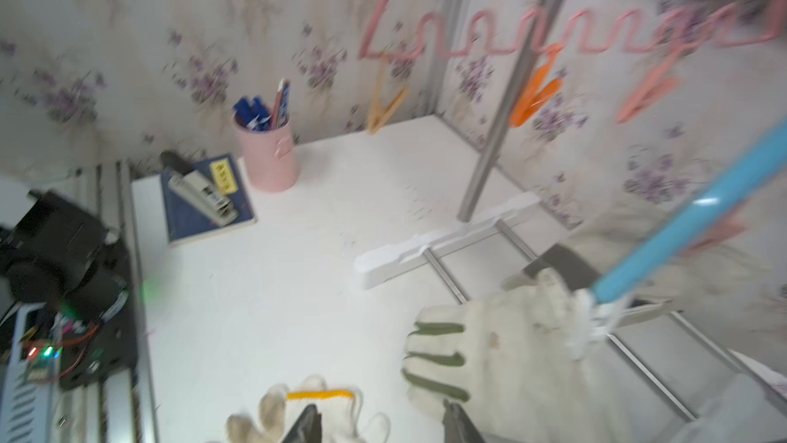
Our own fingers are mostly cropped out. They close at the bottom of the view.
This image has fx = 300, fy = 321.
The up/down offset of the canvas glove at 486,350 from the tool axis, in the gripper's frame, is 14.1 centimetres down.
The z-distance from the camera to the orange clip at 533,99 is 33.6 centimetres.
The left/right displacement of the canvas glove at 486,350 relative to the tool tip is 11.2 centimetres right.
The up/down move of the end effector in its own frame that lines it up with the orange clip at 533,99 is 7.9 centimetres up.
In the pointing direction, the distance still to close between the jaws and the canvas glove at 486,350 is 17.6 centimetres.
